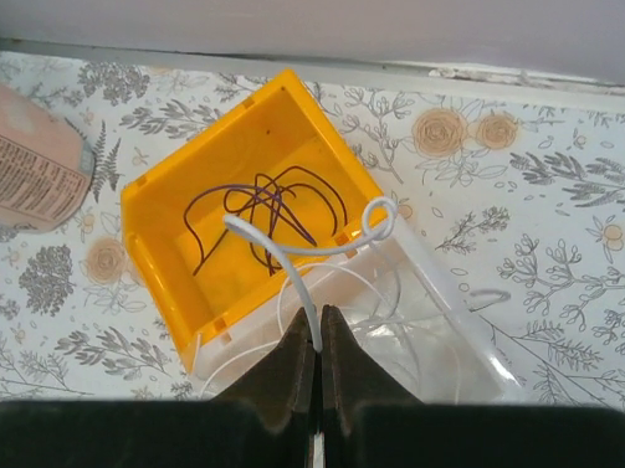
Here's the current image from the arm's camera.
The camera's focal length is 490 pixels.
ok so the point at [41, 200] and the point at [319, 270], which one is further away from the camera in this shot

Between the point at [41, 200] and the point at [319, 270], the greater distance from the camera belongs to the point at [41, 200].

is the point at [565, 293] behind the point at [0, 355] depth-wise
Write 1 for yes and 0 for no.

0

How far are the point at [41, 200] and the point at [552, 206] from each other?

Straight-line distance, the point at [41, 200] to the point at [552, 206]: 15.4 inches.

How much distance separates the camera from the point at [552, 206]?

The camera sees the point at [552, 206] at a depth of 12.9 inches.

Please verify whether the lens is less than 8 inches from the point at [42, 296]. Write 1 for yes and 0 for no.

0

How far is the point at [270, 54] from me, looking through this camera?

Along the camera's viewing axis, the point at [270, 54] is 17.2 inches out.

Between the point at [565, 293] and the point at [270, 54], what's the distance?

The segment joining the point at [565, 293] and the point at [270, 54] has a length of 12.2 inches.

